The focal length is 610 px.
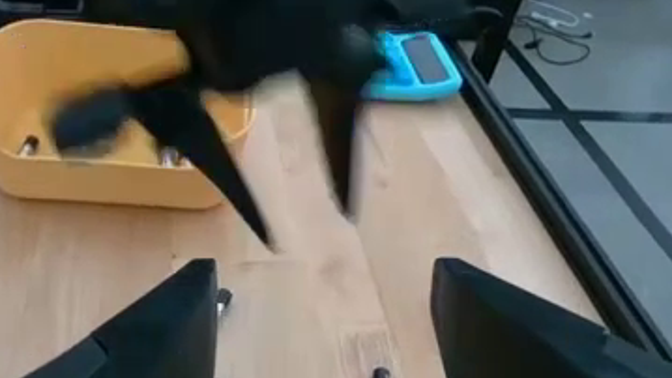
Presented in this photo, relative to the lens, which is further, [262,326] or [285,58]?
[262,326]

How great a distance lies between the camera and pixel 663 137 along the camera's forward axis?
2.447m

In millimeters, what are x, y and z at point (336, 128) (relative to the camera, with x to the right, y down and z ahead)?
(-1, -29, 287)

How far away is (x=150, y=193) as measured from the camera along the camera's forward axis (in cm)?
43.4

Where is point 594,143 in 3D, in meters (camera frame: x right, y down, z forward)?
(0.939, -0.170, 2.340)

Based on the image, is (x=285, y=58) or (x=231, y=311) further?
(x=231, y=311)

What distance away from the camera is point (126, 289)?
394mm

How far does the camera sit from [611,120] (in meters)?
2.481

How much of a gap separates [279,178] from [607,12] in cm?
329.3

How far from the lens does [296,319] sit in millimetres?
404

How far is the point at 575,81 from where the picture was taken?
2676 millimetres

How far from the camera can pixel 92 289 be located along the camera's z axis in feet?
1.273

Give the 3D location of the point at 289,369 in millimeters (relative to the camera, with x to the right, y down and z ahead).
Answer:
(-30, 112, 375)

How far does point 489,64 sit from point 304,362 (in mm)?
493

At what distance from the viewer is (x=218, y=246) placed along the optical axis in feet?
1.435

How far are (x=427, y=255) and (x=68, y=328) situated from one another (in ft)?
0.856

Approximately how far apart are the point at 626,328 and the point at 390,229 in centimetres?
17.5

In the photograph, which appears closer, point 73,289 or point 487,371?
point 487,371

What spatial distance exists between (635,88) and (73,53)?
269.4 centimetres

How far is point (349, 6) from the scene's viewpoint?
0.671 feet

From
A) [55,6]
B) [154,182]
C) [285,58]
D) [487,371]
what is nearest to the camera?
[487,371]

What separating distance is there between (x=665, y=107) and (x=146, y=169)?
2676 millimetres

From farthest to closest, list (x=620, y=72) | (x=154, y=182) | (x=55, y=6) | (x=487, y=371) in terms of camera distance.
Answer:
(x=620, y=72) > (x=55, y=6) > (x=154, y=182) > (x=487, y=371)
